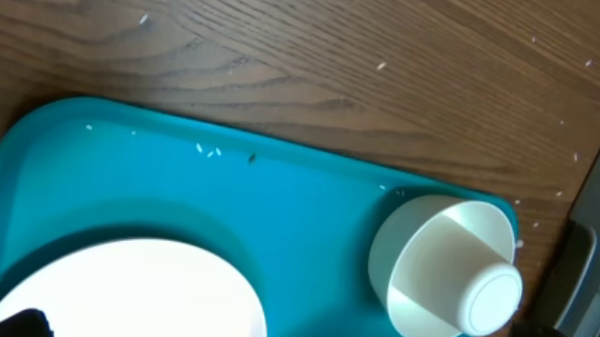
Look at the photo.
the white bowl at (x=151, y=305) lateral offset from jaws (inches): left: 3.3
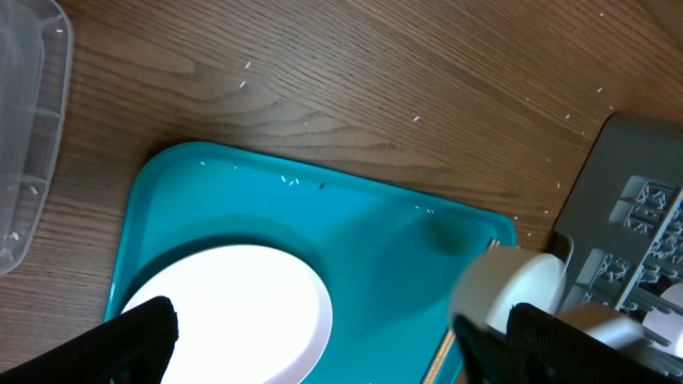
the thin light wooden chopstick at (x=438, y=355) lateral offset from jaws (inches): right: 4.9
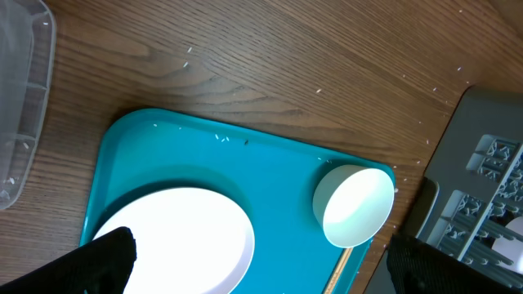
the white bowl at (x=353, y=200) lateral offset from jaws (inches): right: 5.4
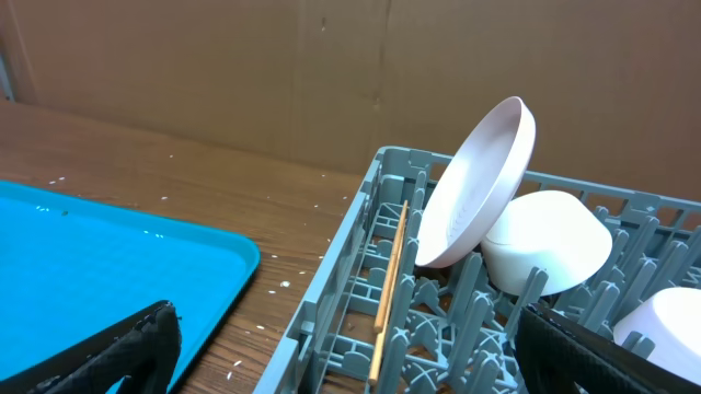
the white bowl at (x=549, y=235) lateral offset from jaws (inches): right: 6.9
